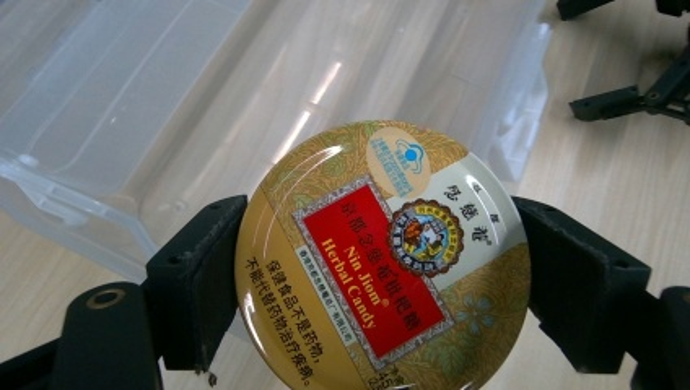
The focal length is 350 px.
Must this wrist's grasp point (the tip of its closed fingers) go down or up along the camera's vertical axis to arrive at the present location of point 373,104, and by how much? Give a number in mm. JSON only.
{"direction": "up", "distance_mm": 78}

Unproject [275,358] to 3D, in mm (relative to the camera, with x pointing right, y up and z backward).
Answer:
(-15, -36, -77)

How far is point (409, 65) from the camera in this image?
11.23 inches

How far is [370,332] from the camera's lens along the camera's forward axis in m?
0.077

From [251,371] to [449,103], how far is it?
0.777ft

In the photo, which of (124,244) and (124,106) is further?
(124,106)

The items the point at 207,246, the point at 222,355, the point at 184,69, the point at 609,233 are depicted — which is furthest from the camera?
the point at 184,69

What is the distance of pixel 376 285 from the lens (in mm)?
78

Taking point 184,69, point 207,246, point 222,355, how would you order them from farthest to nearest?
1. point 184,69
2. point 222,355
3. point 207,246

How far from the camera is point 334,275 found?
0.078m

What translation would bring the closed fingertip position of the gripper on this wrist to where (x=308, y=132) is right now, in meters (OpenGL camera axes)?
(-0.037, 0.055, -0.151)

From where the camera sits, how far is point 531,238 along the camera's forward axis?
0.086 metres

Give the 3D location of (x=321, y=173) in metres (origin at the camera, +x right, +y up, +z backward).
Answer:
(-0.005, 0.005, -0.081)

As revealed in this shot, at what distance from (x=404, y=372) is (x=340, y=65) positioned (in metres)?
0.251

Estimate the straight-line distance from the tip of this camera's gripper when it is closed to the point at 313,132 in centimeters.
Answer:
16.4

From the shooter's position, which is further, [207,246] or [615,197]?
[615,197]

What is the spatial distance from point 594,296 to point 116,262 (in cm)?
25.7

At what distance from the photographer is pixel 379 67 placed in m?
0.283

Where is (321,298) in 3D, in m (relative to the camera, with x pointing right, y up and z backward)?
(-0.005, -0.023, -0.077)

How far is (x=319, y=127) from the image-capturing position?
0.266 m

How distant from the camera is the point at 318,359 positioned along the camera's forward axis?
0.076m

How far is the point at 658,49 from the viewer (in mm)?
298

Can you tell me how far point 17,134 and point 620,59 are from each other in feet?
1.568

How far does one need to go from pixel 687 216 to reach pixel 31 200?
1.535 ft

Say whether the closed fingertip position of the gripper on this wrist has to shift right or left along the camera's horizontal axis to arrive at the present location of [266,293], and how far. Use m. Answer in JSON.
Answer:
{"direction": "left", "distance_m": 0.027}

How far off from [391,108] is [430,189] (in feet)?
0.671

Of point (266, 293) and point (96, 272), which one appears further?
point (96, 272)
